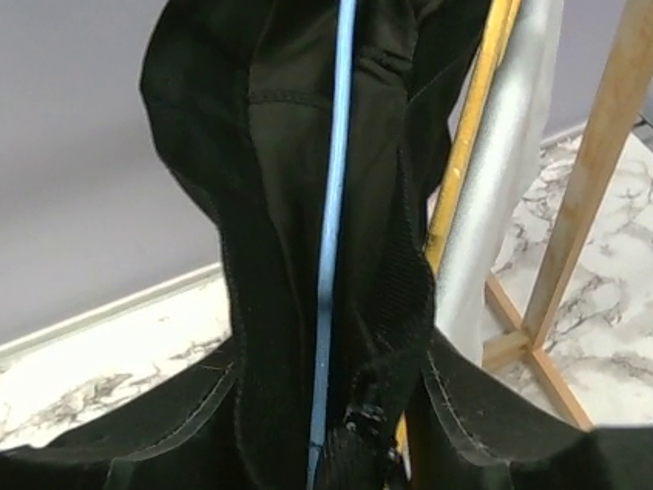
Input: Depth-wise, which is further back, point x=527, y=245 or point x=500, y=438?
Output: Point x=527, y=245, I'd say.
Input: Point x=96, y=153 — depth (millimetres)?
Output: Maybe 545 millimetres.
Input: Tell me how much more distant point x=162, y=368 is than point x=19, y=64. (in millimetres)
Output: Around 176 millimetres, I think.
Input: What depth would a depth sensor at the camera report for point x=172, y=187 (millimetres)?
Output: Close to 607 millimetres.
